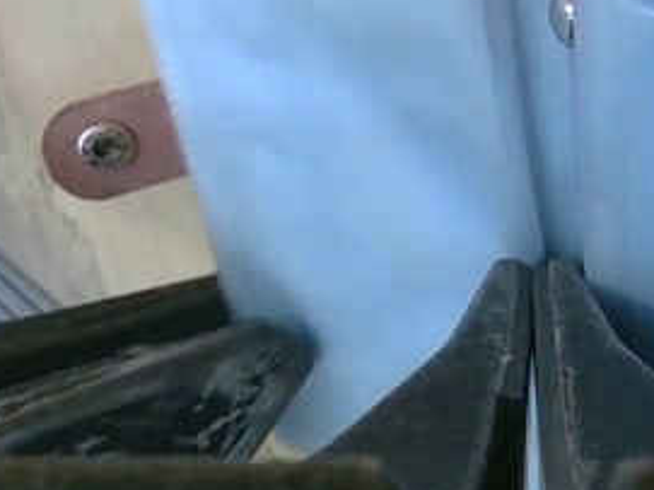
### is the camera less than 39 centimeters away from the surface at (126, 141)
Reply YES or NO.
YES

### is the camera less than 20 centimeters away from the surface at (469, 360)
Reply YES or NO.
YES

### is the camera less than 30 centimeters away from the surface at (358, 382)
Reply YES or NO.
YES

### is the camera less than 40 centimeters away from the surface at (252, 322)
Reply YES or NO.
YES

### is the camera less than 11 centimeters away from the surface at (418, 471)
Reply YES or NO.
YES

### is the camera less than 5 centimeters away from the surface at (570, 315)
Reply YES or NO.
NO

